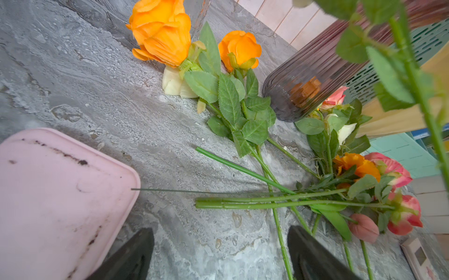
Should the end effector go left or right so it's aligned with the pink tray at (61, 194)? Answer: Left.
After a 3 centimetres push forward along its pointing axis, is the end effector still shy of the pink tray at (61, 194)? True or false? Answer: False.
